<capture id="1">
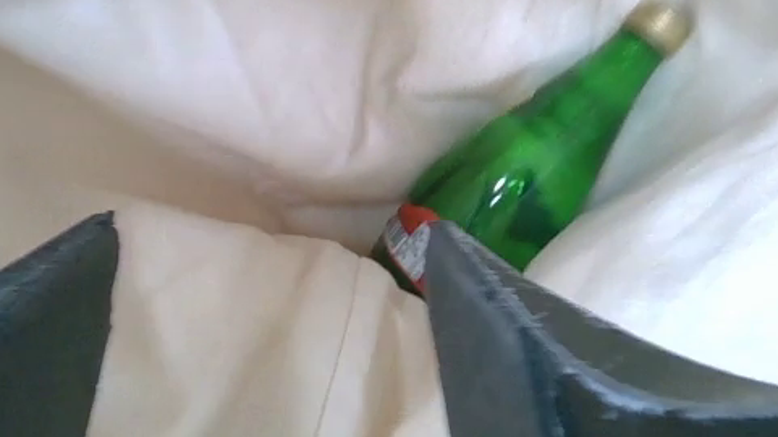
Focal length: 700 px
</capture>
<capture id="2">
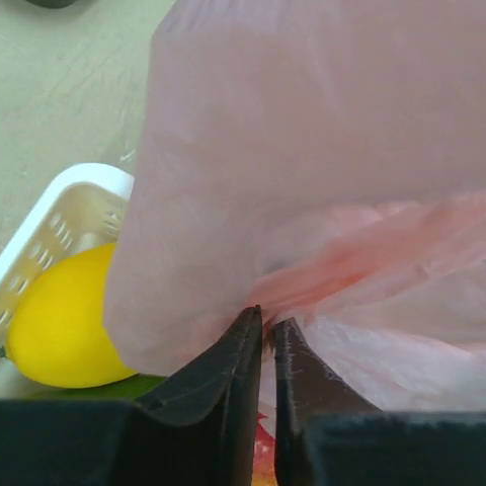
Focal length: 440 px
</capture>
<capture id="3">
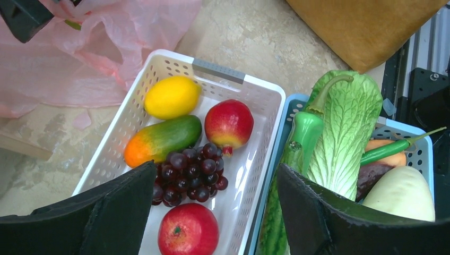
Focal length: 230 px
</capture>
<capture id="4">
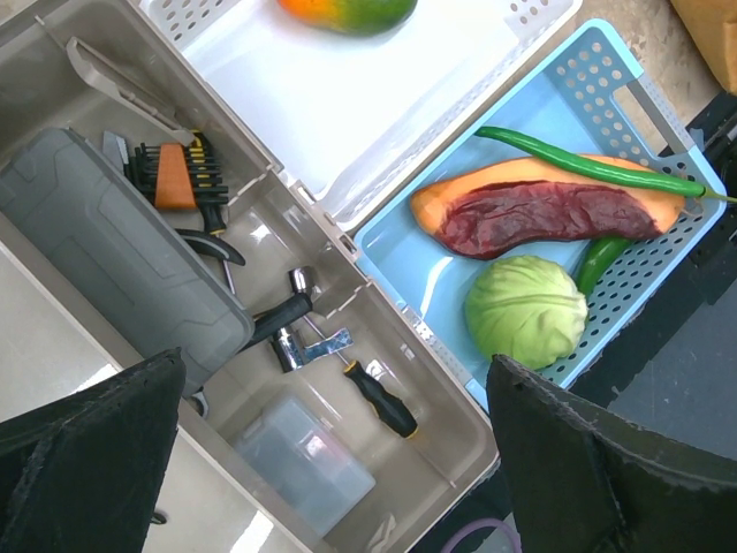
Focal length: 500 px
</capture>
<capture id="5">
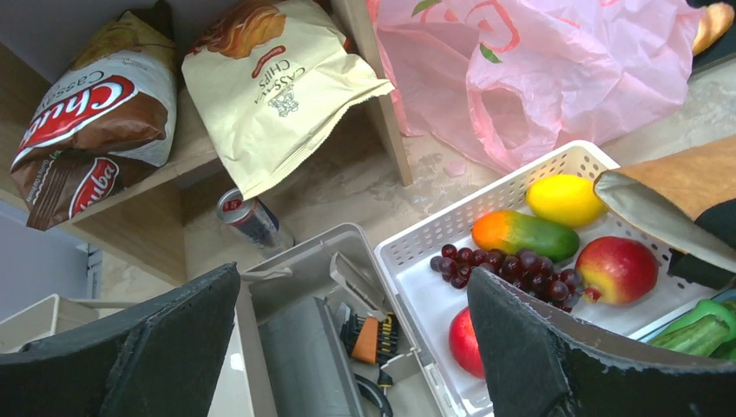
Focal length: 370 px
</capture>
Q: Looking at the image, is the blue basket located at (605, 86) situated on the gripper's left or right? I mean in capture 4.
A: Right
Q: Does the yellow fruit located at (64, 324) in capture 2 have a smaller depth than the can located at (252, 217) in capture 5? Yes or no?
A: Yes
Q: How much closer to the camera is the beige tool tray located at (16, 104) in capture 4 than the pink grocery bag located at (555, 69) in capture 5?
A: 0.084 m
